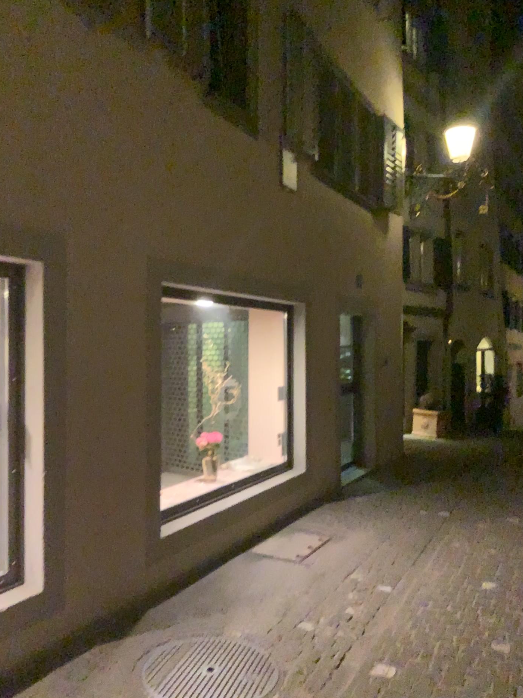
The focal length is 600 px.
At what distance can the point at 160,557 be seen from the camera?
396 cm

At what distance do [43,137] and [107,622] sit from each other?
106 inches

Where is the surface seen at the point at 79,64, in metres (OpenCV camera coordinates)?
(-1.01, -1.58, 3.30)

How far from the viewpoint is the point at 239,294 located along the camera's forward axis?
4.92 m

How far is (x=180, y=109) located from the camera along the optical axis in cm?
418

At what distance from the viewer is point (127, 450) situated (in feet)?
12.1

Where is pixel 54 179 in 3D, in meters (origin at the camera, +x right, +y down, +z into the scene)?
(-1.09, -0.90, 3.15)

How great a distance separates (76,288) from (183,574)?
2.16 meters

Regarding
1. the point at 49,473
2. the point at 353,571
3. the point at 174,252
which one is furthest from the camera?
the point at 353,571

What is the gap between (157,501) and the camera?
4097 mm

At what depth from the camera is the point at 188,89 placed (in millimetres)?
4292

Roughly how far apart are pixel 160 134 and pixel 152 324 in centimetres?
128

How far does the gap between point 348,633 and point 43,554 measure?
175cm

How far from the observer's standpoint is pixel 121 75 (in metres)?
3.61

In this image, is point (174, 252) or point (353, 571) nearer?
point (174, 252)

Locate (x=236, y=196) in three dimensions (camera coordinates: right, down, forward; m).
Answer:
(-0.21, -1.25, 4.88)

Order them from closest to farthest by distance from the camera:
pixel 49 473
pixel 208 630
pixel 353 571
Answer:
pixel 49 473, pixel 208 630, pixel 353 571

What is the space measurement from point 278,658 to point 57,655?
3.76 feet

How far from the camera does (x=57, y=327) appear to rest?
10.4 feet

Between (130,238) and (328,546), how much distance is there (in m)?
2.97

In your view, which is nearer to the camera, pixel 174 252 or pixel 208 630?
pixel 208 630

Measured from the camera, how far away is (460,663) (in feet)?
10.2
